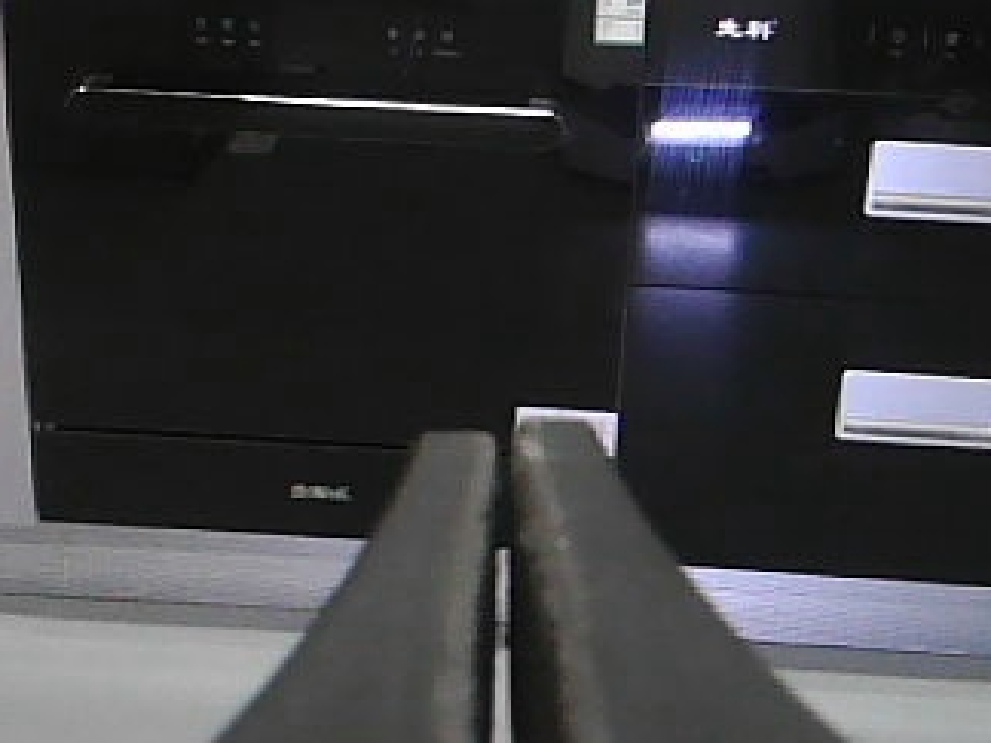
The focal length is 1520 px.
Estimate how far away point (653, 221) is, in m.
1.415
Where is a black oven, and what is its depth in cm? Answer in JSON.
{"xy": [322, 181], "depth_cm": 141.4}
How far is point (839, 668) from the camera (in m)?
1.573
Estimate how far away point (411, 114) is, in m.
1.371
